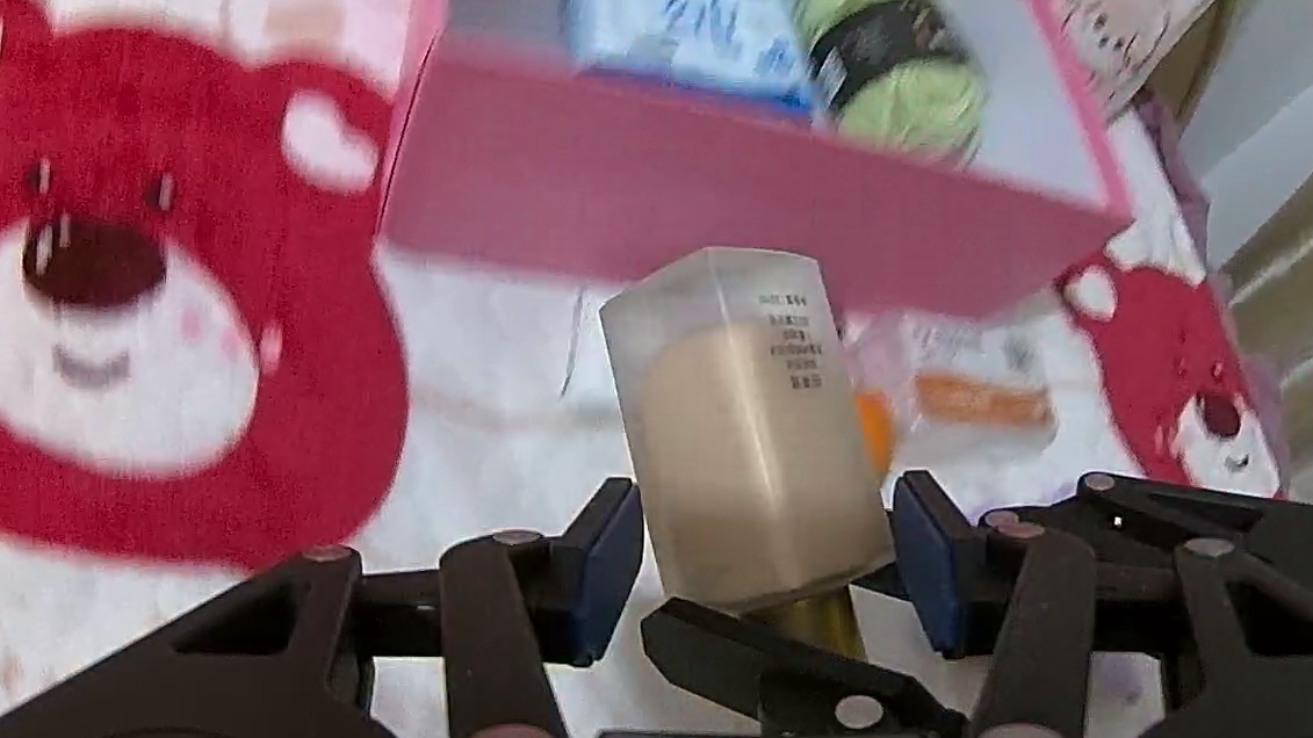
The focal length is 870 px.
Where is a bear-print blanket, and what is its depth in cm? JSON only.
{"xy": [115, 323], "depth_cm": 22.1}
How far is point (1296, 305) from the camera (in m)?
0.761
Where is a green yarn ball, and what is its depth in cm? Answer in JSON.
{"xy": [903, 78], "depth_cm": 38.8}
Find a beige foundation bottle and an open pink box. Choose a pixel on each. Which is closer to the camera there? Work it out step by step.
Beige foundation bottle: pixel (742, 439), depth ≈ 15.1 cm
Open pink box: pixel (730, 183), depth ≈ 27.6 cm
Comparison: 15.1 < 27.6
Answer: beige foundation bottle
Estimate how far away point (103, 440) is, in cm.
20.3
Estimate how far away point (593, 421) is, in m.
0.300
